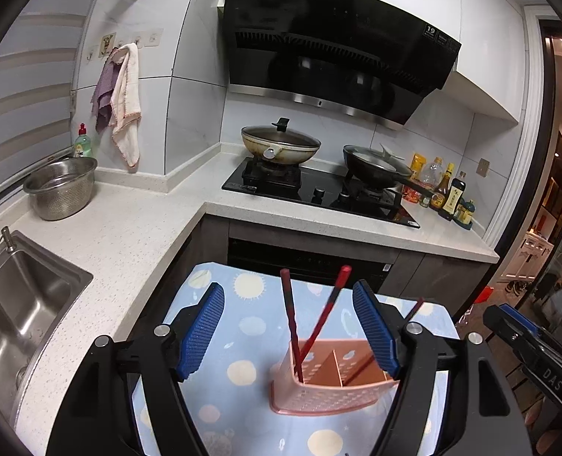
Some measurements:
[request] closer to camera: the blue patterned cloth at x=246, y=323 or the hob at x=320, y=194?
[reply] blue patterned cloth
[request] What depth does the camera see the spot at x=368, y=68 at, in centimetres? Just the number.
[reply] 71.2
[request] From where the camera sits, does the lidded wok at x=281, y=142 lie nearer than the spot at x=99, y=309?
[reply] Nope.
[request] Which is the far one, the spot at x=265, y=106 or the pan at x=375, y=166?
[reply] spot at x=265, y=106
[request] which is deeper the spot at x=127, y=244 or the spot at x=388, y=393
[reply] spot at x=127, y=244
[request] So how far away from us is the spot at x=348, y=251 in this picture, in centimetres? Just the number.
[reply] 72.5
